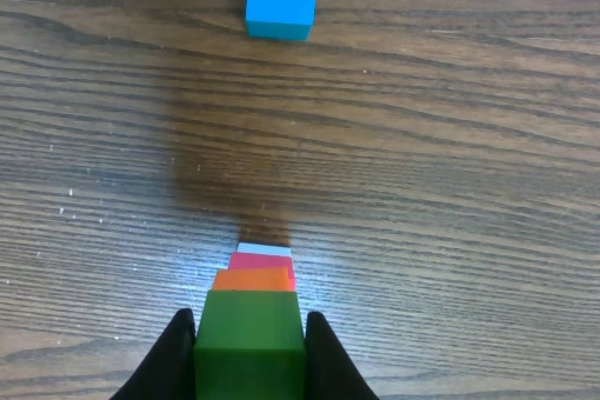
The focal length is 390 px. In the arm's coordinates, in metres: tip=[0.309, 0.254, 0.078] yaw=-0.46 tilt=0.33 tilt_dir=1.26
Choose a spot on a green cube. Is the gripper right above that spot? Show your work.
Green cube: at (248, 354)
Going straight down, the gripper lands at: (249, 334)
Error right in the image ≈ 0.001 m
Error up in the image ≈ 0.005 m (measured in the arm's xy plane; from this camera angle, the point appears below the landing spot)
Image right, in the arm's axes = (cos(yaw), sin(yaw)) = (cos(-0.46), sin(-0.46)) = (0.896, -0.444)
Image up, in the arm's axes = (-sin(yaw), cos(yaw)) = (0.444, 0.896)
Move = error right × image right + error up × image up = 0.001 × (0.896, -0.444) + 0.005 × (0.444, 0.896) = (0.003, 0.004) m
Goal = tip + move = (0.309, 0.254) + (0.003, 0.004) = (0.312, 0.258) m
Distance to move = √(0.003² + 0.004²) = 0.005 m
Lined up (within 0.02 m)? 0.005 < 0.02, so yes
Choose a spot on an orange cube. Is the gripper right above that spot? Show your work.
Orange cube: at (253, 279)
Going straight down, the gripper lands at: (249, 334)
Error right in the image ≈ 0.000 m
Error up in the image ≈ 0.008 m
Image right, in the arm's axes = (cos(yaw), sin(yaw)) = (cos(-0.46), sin(-0.46)) = (0.896, -0.444)
Image up, in the arm's axes = (-sin(yaw), cos(yaw)) = (0.444, 0.896)
Move = error right × image right + error up × image up = 0.000 × (0.896, -0.444) + 0.008 × (0.444, 0.896) = (0.004, 0.007) m
Goal = tip + move = (0.309, 0.254) + (0.004, 0.007) = (0.313, 0.261) m
Distance to move = √(0.004² + 0.007²) = 0.008 m
Lined up (within 0.02 m)? 0.008 < 0.02, so yes
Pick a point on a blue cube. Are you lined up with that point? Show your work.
Blue cube: at (280, 18)
Going straight down, the gripper lands at: (249, 334)
Error right in the image ≈ 0.005 m
Error up in the image ≈ 0.096 m
Image right, in the arm's axes = (cos(yaw), sin(yaw)) = (cos(-0.46), sin(-0.46)) = (0.896, -0.444)
Image up, in the arm's axes = (-sin(yaw), cos(yaw)) = (0.444, 0.896)
Move = error right × image right + error up × image up = 0.005 × (0.896, -0.444) + 0.096 × (0.444, 0.896) = (0.047, 0.084) m
Goal = tip + move = (0.309, 0.254) + (0.047, 0.084) = (0.356, 0.338) m
Distance to move = √(0.047² + 0.084²) = 0.096 m
Lined up (within 0.02 m)? 0.096 ≥ 0.02, so no
